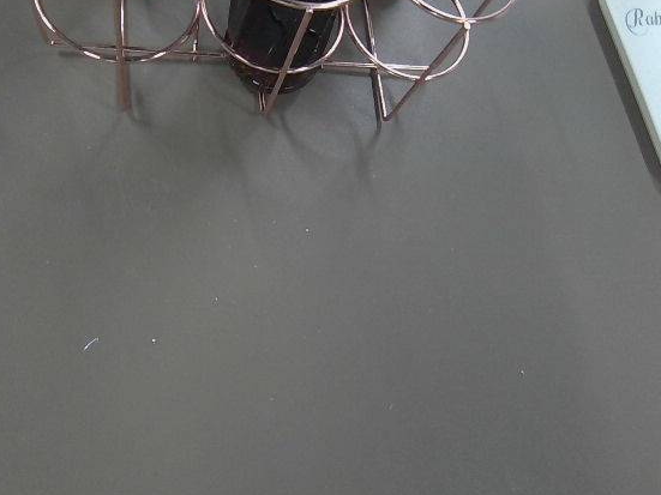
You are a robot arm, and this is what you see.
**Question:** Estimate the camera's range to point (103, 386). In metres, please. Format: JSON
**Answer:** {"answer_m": 0.305}

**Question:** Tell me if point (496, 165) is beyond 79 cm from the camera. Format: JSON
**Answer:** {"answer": false}

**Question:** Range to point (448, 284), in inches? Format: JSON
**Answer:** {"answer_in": 15.3}

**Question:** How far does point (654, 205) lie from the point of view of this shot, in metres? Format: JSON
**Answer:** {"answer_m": 0.465}

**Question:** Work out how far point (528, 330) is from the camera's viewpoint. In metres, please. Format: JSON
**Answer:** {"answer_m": 0.399}

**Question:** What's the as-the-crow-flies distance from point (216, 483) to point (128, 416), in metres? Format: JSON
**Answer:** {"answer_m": 0.062}

